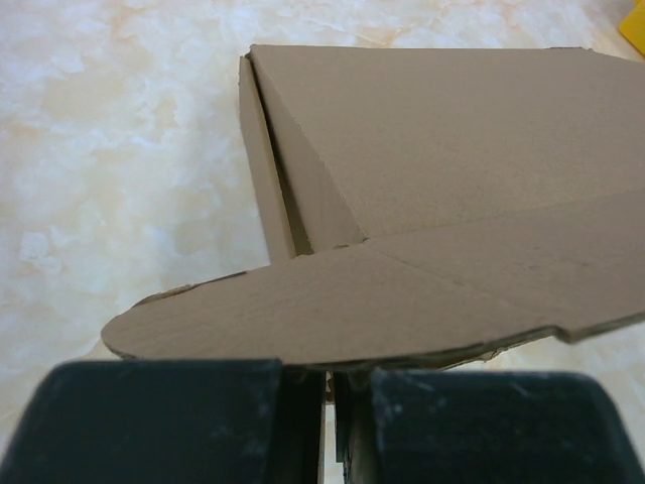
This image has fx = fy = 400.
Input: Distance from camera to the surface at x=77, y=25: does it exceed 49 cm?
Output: no
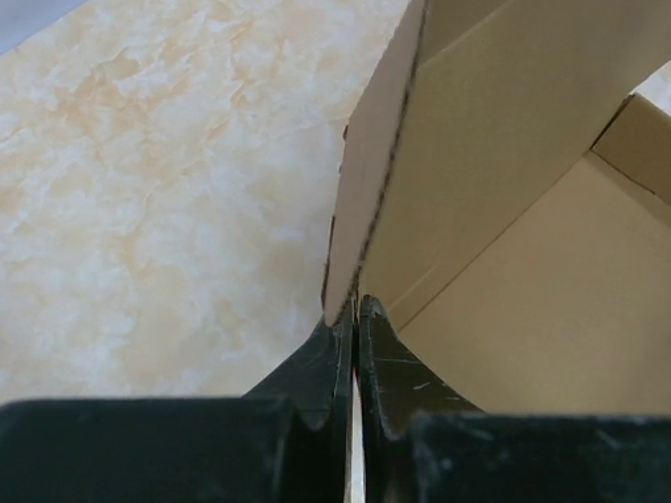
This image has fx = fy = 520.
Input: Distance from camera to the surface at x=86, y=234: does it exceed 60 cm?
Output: no
